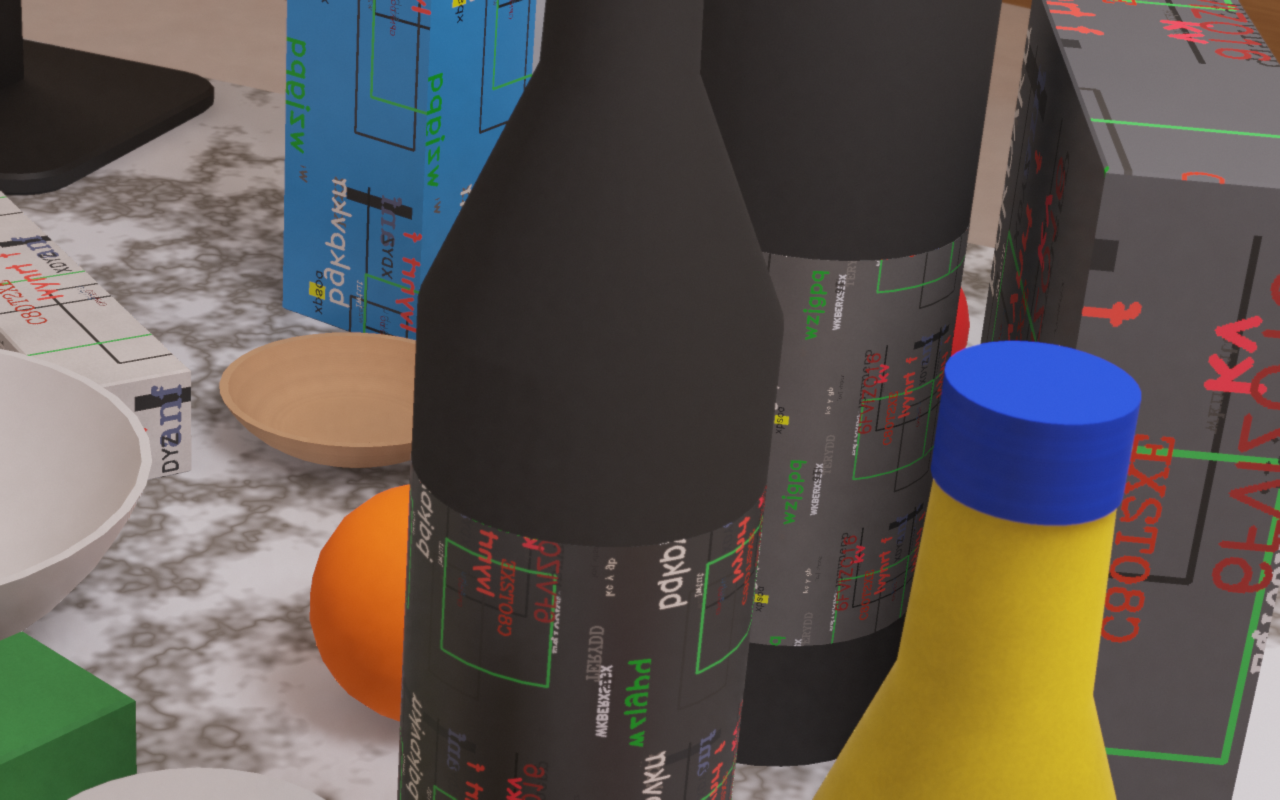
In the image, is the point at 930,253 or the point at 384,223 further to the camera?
the point at 384,223

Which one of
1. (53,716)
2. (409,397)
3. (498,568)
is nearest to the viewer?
(498,568)

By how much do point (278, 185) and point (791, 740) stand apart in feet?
1.575

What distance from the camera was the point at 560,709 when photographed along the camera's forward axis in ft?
1.615

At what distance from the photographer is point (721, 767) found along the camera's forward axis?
52.2cm

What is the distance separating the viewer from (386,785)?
0.655 metres

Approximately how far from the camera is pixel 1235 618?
0.594m

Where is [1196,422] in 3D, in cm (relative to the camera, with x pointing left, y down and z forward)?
(-13.3, 0.5, 57.2)

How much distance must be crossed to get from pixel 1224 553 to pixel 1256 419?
1.45 inches

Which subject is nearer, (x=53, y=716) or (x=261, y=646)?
(x=53, y=716)

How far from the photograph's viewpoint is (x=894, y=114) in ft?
1.961

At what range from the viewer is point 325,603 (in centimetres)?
66.1

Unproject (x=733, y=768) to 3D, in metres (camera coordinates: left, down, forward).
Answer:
(-0.021, 0.082, 0.534)

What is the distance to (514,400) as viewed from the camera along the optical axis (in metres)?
0.466

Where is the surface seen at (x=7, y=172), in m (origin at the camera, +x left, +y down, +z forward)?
(0.272, -0.098, 1.026)

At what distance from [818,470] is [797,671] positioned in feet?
0.207

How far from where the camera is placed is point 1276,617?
779mm

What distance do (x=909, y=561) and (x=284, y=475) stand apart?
0.244m

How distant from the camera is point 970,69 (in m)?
0.608

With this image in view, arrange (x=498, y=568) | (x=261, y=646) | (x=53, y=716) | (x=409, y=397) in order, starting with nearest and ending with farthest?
(x=498, y=568), (x=53, y=716), (x=261, y=646), (x=409, y=397)

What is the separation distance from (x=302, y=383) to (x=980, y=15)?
1.135ft

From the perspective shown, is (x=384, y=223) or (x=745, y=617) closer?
(x=745, y=617)

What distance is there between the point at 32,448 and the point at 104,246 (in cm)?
24.5
